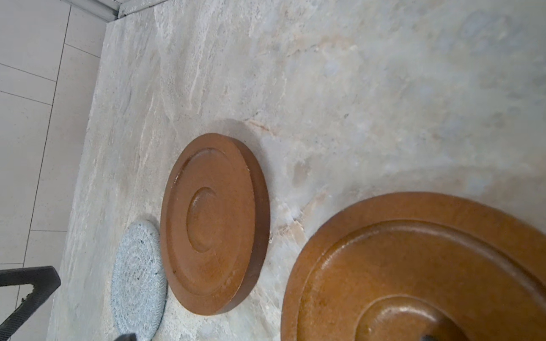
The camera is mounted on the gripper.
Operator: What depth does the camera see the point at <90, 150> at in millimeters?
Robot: 435
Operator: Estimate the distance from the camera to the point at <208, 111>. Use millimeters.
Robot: 219
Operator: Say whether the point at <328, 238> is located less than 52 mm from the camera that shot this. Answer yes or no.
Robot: No
